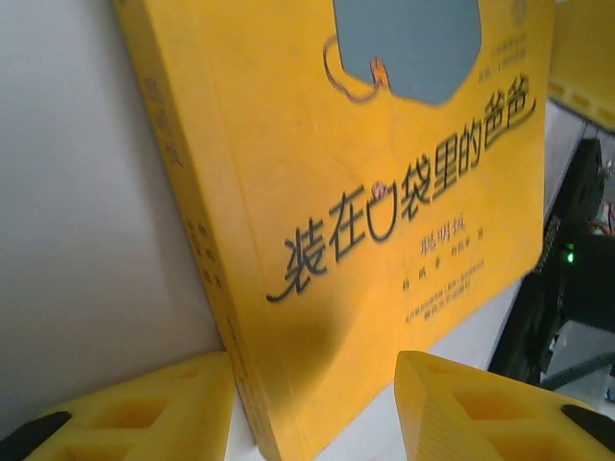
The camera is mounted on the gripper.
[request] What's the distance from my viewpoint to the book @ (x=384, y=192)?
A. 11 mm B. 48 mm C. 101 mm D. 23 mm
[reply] C. 101 mm
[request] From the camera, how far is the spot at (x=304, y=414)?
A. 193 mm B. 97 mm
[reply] B. 97 mm
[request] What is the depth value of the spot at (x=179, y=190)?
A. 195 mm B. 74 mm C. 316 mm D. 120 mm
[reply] B. 74 mm
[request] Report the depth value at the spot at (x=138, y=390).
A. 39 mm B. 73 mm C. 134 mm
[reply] B. 73 mm
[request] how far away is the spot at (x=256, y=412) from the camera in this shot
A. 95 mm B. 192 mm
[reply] A. 95 mm
